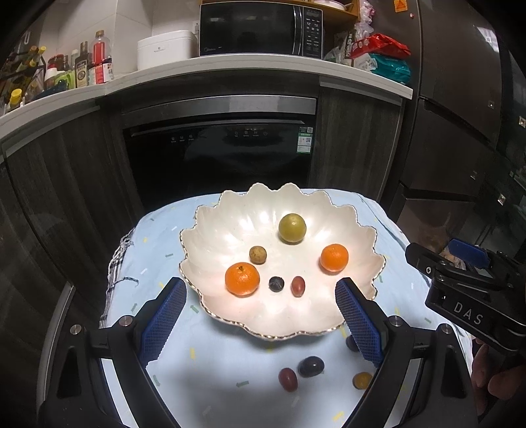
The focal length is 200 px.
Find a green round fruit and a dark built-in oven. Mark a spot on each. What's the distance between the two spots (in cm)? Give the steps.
Green round fruit: at (293, 227), depth ≈ 32.0 cm
Dark built-in oven: at (212, 145), depth ≈ 54.2 cm
Offset in the image plane ≈ 30.1 cm
Depth offset = 54.2 − 32.0 = 22.2 cm
Distance = √(offset in the image plane² + depth offset²) = √(30.1² + 22.2²) = 37.4 cm
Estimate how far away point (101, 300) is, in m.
0.399
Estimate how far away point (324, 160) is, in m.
0.601
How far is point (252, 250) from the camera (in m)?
0.297
